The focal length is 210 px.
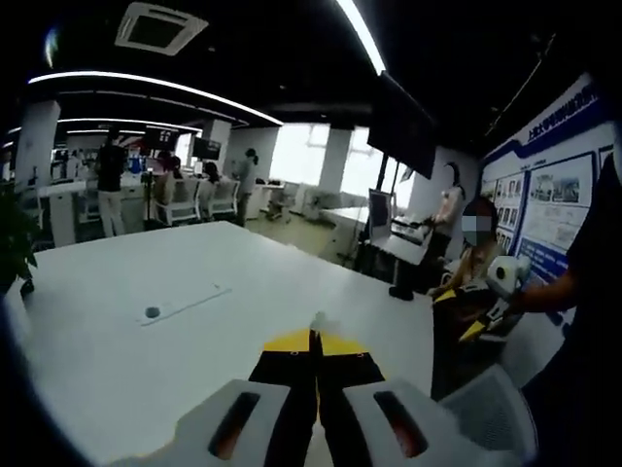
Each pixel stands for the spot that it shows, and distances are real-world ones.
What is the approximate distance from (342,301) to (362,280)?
0.193 metres

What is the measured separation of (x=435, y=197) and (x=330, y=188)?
8.499ft

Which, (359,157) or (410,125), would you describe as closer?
(410,125)

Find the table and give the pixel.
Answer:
[117, 292]

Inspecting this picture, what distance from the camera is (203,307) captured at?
0.429 meters

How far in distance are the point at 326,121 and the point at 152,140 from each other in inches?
167.05

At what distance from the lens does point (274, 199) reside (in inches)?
192.96

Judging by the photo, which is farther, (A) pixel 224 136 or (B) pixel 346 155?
(A) pixel 224 136

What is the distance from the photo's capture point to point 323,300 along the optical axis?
59.1 centimetres

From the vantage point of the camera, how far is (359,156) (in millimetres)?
4765

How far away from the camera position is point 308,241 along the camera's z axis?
377.2 cm

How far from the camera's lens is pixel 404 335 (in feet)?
1.548

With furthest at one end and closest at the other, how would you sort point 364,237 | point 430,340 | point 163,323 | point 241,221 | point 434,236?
point 241,221, point 434,236, point 364,237, point 430,340, point 163,323

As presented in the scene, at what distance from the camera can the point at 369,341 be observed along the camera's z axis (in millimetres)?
439

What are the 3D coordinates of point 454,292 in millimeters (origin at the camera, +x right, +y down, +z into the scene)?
(259, 109, 308)

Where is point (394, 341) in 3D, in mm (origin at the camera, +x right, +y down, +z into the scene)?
(200, 273, 442)

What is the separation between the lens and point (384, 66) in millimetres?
1619

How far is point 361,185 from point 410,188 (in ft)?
3.957
